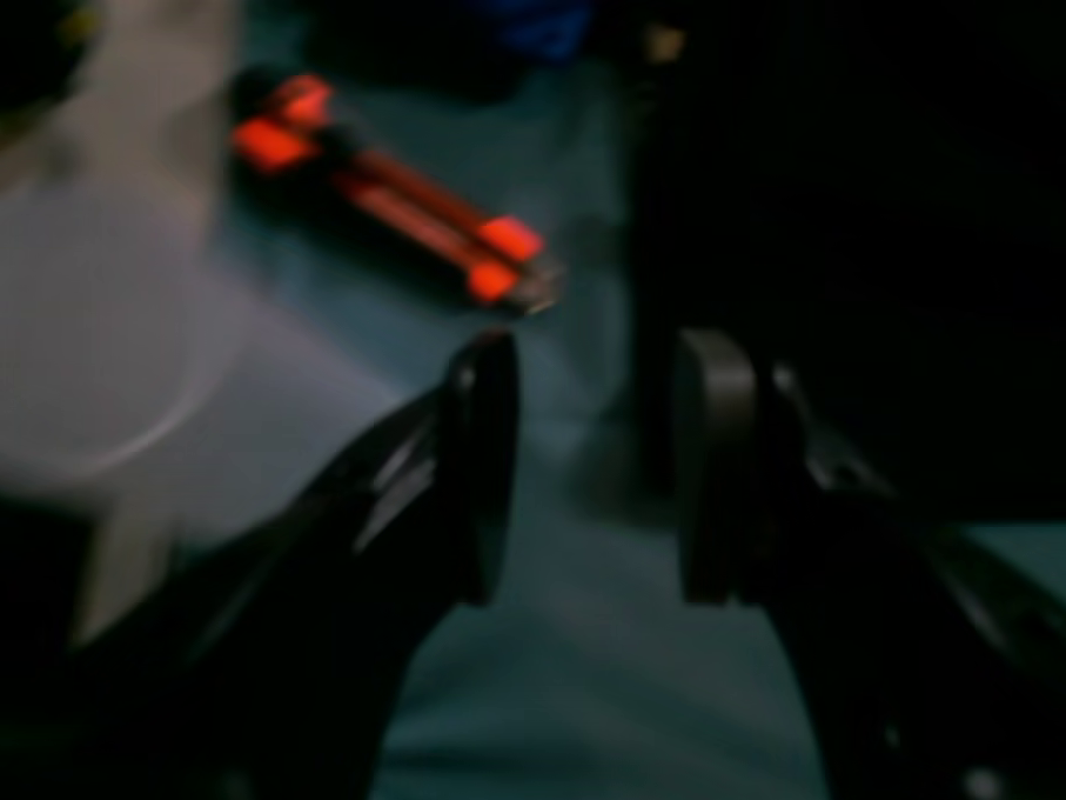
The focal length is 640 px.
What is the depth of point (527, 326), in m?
0.269
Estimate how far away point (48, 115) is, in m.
0.283
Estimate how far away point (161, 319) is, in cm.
26.2
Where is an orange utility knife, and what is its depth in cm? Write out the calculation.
Location: (288, 137)
Endpoints: (234, 93), (557, 283)
Apparent span = √((557 − 234)² + (283 − 93)²) = 375 px
Physical span ≈ 16.2 cm
Depth = focal length × physical span ÷ apparent span = 640 × 16.2 ÷ 375 = 27.6 cm
